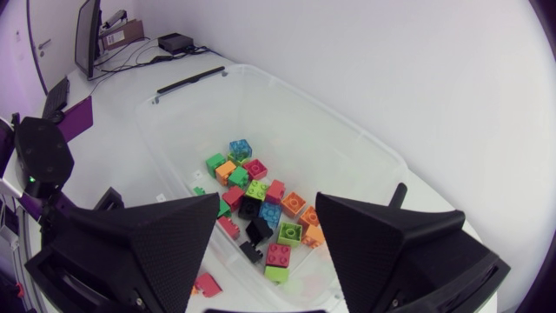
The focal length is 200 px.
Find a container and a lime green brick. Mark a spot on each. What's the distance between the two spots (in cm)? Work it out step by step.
Container: at (319, 153), depth ≈ 25.6 cm
Lime green brick: at (290, 229), depth ≈ 27.0 cm
Difference across the image ≈ 11.8 cm
Depth difference = 27.0 - 25.6 = 1.4 cm
Total distance = sqrt(difference across the image^2 + depth difference^2) = sqrt(11.8^2 + 1.4^2) = 11.9 cm
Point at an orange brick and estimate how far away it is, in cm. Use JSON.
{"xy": [292, 203], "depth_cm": 31.1}
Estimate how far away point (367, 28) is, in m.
0.352
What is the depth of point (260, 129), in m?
0.320
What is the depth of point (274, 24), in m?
0.524
